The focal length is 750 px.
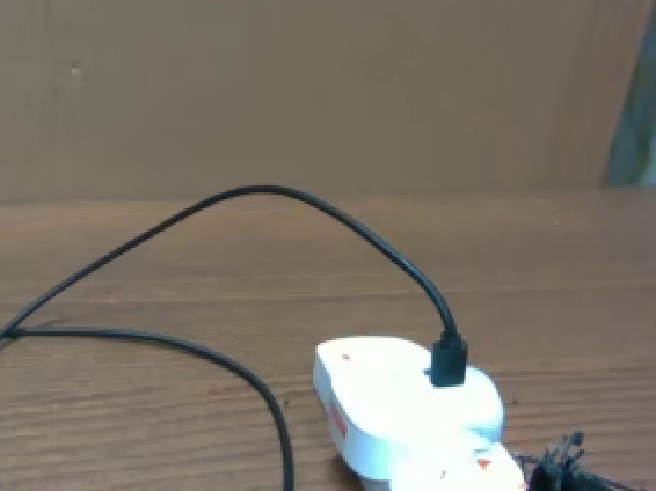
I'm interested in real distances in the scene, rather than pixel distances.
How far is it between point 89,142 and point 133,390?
0.875 ft

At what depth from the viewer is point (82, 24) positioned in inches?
21.59

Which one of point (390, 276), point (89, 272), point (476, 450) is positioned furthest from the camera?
point (390, 276)

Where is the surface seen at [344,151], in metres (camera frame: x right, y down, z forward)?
(0.011, -0.081, 0.661)

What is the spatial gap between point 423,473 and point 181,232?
1.009 ft

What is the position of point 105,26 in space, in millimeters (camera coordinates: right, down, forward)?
(-170, -169, 555)

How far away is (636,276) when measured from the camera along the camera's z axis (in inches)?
23.16

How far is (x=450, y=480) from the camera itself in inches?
12.91

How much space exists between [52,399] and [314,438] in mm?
138

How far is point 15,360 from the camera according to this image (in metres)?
0.408

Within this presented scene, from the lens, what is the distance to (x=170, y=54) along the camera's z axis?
1.902 feet

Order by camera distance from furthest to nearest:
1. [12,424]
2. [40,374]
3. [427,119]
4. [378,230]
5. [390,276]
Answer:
[427,119]
[378,230]
[390,276]
[40,374]
[12,424]

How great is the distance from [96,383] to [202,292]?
4.65 inches

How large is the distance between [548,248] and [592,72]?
0.180 m

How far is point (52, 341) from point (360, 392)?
19.7 centimetres

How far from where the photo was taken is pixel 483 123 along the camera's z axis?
69.0 centimetres

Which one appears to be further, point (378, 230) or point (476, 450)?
point (378, 230)

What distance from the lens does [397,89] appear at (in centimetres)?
65.2

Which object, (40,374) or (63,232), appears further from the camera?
(63,232)

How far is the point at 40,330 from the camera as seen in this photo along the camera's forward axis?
43.2 centimetres

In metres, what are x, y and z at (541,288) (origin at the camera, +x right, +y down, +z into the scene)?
(0.140, 0.029, 0.558)

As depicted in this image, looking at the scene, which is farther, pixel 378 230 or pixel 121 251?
pixel 378 230

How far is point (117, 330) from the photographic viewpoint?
1.450 ft
